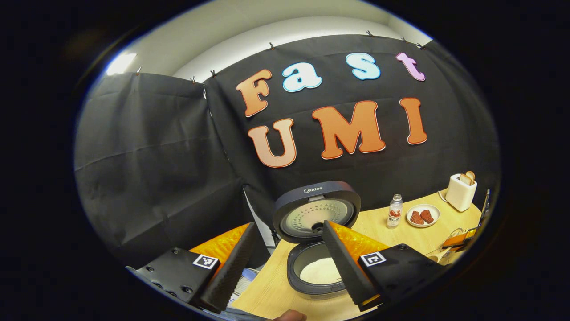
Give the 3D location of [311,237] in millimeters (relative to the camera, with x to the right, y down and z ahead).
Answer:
(80, 275, 393)

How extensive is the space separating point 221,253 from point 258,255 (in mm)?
1453

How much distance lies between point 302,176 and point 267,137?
1.170ft

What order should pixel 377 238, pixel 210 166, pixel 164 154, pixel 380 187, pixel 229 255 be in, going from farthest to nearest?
pixel 210 166 → pixel 380 187 → pixel 164 154 → pixel 377 238 → pixel 229 255

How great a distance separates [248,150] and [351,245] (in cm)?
101.9

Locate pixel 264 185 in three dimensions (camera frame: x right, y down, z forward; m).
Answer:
(-0.167, 0.208, 1.089)

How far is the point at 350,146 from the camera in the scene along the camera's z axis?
68.6 cm

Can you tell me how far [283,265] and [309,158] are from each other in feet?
2.117

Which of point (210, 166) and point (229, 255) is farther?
point (210, 166)

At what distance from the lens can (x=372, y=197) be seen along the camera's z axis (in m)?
0.683

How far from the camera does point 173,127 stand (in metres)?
0.641

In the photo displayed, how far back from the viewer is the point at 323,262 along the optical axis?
1.302 feet

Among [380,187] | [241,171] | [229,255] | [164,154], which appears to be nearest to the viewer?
[229,255]

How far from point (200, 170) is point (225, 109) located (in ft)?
1.939

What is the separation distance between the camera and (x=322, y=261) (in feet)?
1.319

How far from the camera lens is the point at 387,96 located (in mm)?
548

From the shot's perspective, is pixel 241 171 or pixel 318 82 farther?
pixel 241 171

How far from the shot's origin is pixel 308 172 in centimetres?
82.6

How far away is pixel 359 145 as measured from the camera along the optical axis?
0.670 metres

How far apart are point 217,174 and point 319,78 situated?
95.6cm

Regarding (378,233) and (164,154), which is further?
(164,154)

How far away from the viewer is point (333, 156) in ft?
2.404

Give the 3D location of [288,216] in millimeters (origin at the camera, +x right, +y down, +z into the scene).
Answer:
(6, 159, 340)
